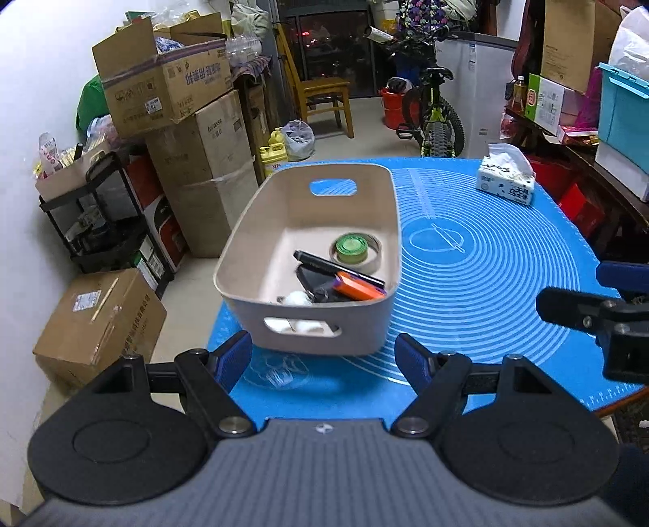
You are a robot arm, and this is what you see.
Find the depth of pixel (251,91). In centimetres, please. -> Approx. 143.7 cm.
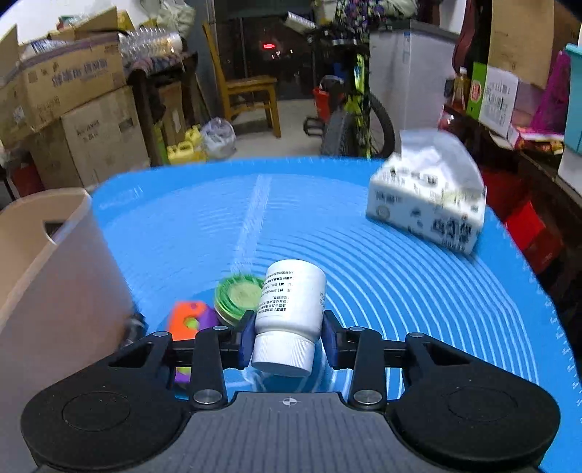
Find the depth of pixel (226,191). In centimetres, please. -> Approx. 37.3 cm.
